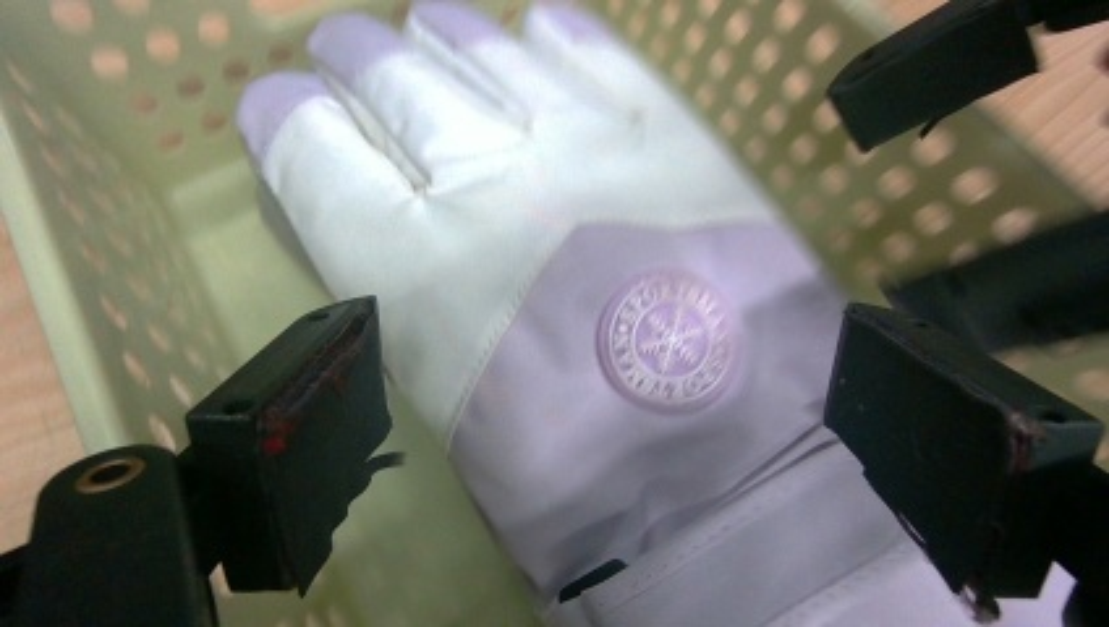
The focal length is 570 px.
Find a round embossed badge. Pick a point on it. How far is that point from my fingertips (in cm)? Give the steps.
Where the fingertips would meet: pixel (606, 346), depth ≈ 11.2 cm
Round embossed badge: pixel (668, 343), depth ≈ 10.7 cm
Ahead = object depth - fingertip depth = 10.7 - 11.2 = -0.5 cm
Right of the fingertips ≈ 1.1 cm
Down from the fingertips ≈ -0.1 cm
Distance = √(ahead² + right² + down²) = √((-0.5)² + 1.1² + (-0.1)²) = 1.2 cm
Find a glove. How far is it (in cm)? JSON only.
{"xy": [576, 286], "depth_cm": 10.8}
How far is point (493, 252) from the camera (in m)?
0.111
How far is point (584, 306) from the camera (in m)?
0.107
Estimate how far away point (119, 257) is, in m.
0.139
